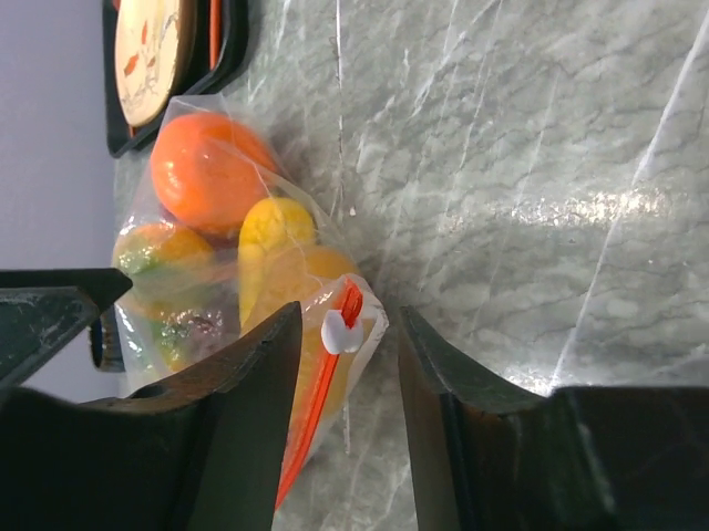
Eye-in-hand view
Prompt: will need to grip the orange fruit located at (207, 157), how wide is it
Answer in inches. Tell me briefly.
Response: Something like 2.9 inches.

Prompt: please estimate depth for the orange fruit located at (207, 157)
Answer in inches. Answer in a sentence.
Response: It's roughly 10.3 inches from the lens.

